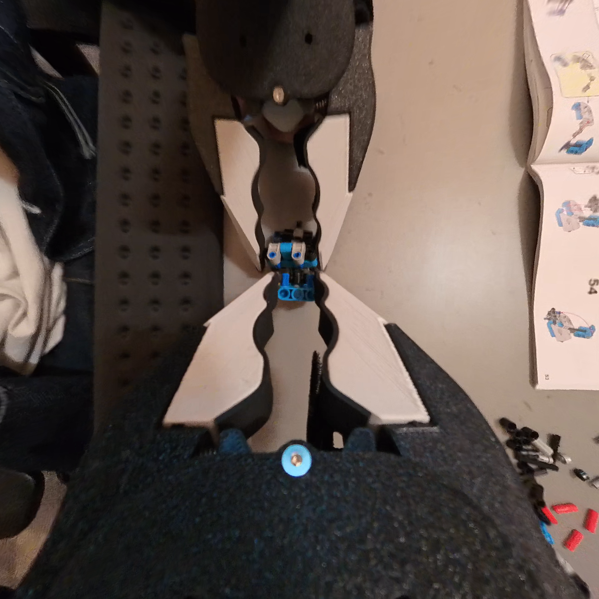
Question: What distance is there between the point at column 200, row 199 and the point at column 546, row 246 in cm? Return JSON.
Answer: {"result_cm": 28.1}

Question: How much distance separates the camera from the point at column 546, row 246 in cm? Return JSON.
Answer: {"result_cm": 19.9}

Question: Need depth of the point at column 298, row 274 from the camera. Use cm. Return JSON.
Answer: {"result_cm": 18.3}

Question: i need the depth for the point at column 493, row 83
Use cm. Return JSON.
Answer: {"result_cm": 21.5}

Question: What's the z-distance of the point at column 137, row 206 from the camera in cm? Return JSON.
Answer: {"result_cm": 20.4}

